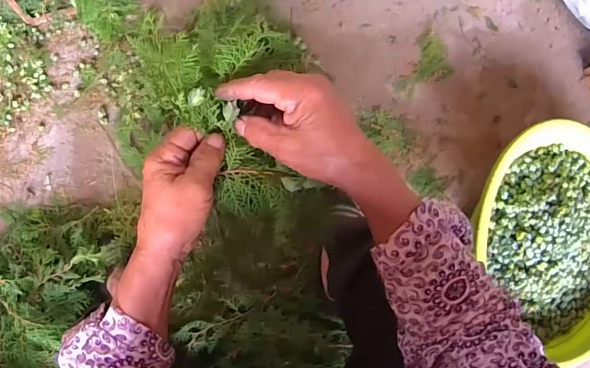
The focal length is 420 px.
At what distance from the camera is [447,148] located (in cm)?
87.9

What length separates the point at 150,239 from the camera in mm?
309

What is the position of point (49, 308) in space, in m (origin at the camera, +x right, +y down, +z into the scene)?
(-0.403, 0.237, 0.616)

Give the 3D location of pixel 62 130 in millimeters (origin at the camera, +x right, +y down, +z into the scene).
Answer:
(-508, -106, 814)

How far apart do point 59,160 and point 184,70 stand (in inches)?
25.34

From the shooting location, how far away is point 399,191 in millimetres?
314

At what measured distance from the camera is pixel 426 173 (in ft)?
2.824

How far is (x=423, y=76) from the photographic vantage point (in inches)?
35.78

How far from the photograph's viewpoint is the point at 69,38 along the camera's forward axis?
2.815ft

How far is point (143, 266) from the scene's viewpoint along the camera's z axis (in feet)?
1.015

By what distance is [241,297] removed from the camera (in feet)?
2.437

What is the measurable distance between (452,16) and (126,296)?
97.2cm

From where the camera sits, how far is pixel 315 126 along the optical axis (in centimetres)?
30.2

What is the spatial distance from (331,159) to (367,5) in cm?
77.0

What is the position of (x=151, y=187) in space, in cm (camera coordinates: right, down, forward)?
(-10.9, 0.4, 31.0)
